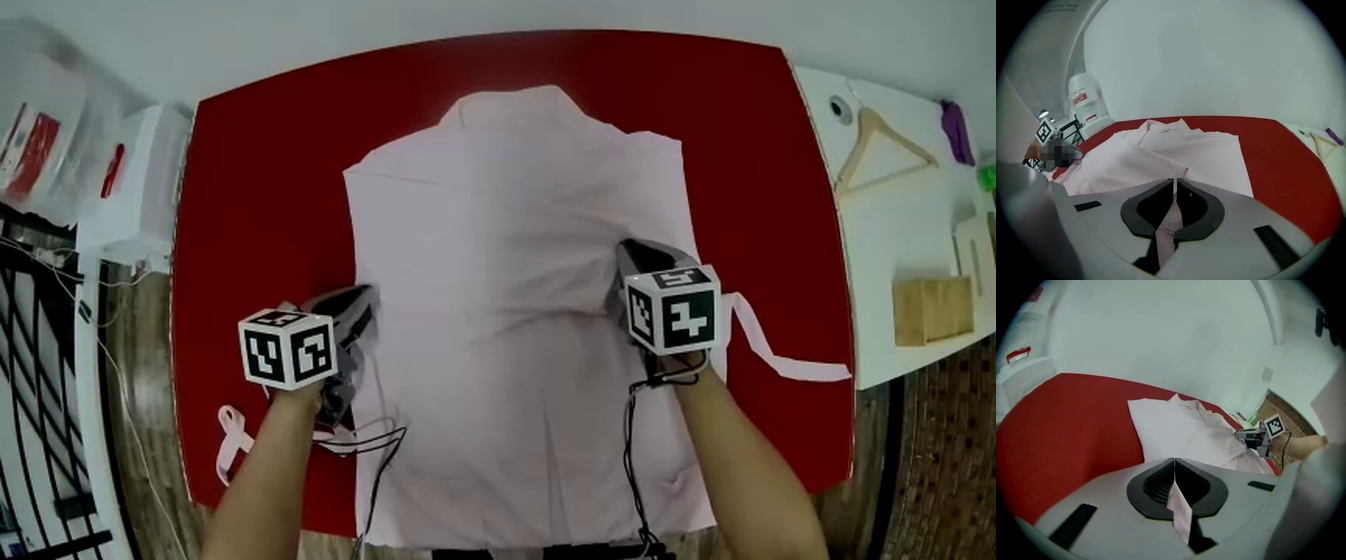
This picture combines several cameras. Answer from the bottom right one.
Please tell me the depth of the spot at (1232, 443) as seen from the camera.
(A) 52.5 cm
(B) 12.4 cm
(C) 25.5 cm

C

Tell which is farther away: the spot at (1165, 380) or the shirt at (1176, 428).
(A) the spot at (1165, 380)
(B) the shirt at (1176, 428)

A

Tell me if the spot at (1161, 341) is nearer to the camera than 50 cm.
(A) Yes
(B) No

A

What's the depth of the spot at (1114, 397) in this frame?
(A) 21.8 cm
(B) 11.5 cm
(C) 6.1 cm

A

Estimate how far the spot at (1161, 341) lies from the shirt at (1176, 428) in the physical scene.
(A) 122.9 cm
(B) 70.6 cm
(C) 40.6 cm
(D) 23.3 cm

C

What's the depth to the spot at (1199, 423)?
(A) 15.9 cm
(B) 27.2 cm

B

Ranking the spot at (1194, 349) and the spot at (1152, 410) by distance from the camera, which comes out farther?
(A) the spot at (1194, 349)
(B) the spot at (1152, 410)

A

